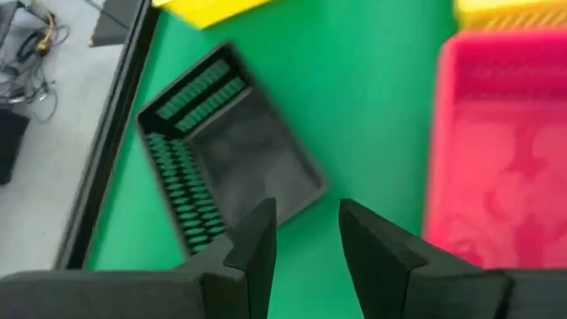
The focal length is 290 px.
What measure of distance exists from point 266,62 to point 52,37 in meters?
2.56

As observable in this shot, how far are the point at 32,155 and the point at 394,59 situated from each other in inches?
88.79

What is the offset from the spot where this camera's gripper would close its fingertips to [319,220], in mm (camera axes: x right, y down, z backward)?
(18, 29, -129)

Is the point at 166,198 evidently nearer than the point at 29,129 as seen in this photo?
Yes

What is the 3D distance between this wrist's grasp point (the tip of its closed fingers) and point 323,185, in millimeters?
89

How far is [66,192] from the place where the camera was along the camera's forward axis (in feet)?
5.16

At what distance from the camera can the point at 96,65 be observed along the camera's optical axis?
1.80 metres

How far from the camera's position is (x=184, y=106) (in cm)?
27.4

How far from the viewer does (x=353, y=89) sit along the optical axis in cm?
25.7

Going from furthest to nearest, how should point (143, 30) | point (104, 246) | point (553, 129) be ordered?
point (143, 30)
point (104, 246)
point (553, 129)

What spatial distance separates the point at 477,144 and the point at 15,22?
3.06 metres

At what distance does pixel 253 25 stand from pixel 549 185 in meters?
0.29

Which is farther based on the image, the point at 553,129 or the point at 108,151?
the point at 108,151

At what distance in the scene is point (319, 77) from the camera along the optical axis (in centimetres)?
27.1

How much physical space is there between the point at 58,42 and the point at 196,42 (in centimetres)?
236.9

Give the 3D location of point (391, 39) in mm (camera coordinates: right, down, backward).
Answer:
(94, -110, -255)

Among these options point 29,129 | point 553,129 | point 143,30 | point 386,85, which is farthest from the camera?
point 29,129

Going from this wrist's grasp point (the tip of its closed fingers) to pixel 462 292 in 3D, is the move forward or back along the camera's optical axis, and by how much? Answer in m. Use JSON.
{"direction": "back", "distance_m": 0.066}

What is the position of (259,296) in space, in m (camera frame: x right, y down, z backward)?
(-0.006, 0.032, -0.069)

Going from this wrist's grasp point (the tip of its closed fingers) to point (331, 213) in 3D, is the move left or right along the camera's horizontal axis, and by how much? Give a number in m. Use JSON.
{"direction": "right", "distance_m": 0.028}

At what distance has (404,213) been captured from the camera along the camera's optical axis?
0.712 ft

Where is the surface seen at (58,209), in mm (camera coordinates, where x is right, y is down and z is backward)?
(-1257, 258, -1567)

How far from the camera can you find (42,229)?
1.58 meters

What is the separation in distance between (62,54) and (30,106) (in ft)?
1.36

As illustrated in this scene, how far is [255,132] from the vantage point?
27.7 cm

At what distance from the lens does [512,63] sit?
0.554ft

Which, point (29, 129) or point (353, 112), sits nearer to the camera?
point (353, 112)
